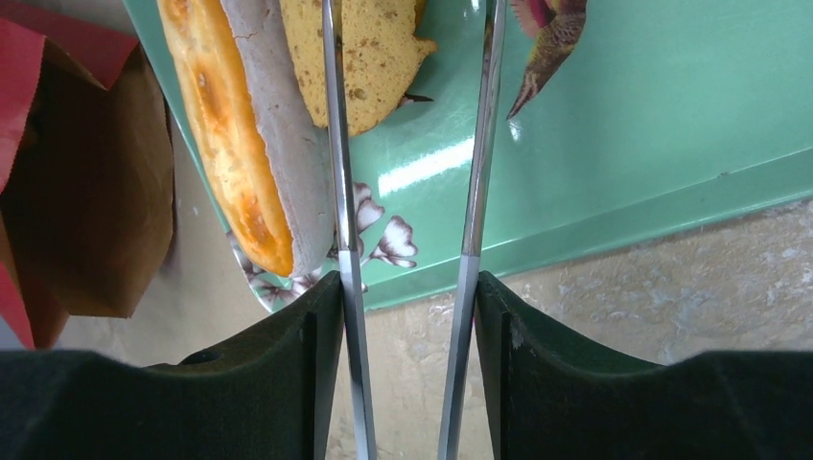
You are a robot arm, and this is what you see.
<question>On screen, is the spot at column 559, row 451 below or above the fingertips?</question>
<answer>below</answer>
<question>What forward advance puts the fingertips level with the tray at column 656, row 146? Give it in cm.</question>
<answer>4.1</answer>
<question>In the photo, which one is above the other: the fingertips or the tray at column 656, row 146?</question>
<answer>the tray at column 656, row 146</answer>
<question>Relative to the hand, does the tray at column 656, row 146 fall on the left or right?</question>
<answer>right</answer>
